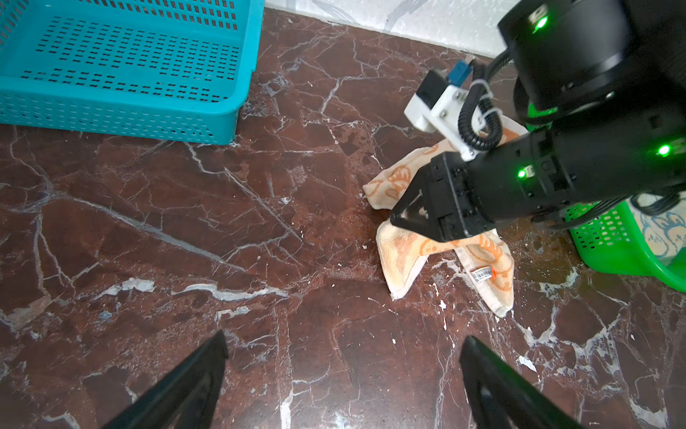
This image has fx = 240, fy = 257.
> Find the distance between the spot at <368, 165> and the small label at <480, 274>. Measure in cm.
22.0 cm
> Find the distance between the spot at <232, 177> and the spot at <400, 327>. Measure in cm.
28.8 cm
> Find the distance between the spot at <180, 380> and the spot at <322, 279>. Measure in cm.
23.7 cm
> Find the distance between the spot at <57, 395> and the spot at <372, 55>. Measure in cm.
59.4 cm
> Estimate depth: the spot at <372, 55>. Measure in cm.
45.9 cm
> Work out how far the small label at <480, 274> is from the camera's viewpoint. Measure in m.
0.344 m
